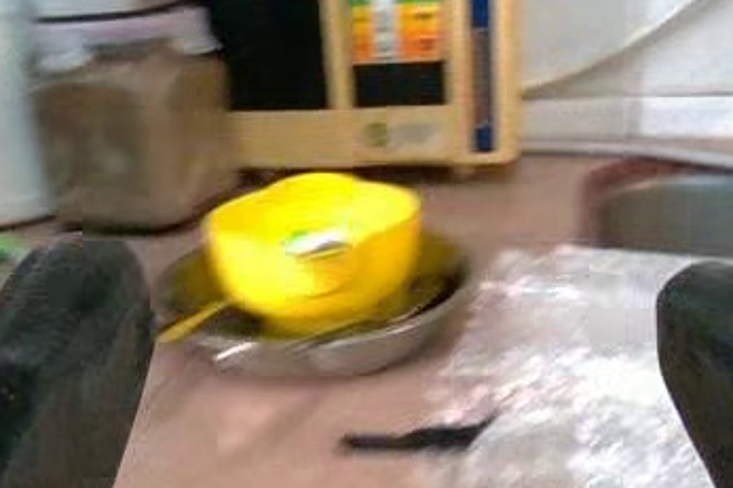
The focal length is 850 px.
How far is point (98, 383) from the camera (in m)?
0.08
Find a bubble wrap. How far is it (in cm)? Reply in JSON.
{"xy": [586, 459], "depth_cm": 28.7}
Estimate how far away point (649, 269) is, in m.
0.36
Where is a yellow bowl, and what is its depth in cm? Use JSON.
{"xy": [313, 248], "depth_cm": 38.3}
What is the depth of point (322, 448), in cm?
34.6
